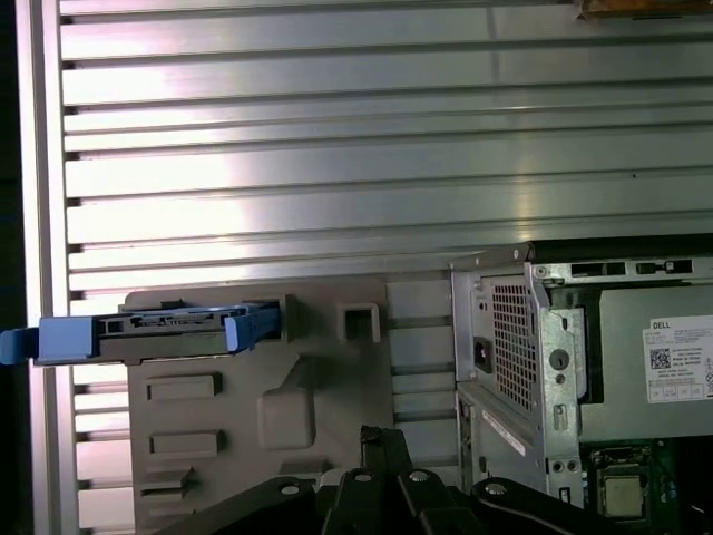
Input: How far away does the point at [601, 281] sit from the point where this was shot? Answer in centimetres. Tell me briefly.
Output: Looks like 21.1 cm.
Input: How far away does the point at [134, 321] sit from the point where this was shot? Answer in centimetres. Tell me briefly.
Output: Looks like 21.9 cm.
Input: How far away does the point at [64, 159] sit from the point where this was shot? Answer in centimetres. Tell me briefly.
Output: Looks like 37.5 cm.
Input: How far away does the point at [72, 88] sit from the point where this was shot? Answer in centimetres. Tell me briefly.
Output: Looks like 37.6 cm.
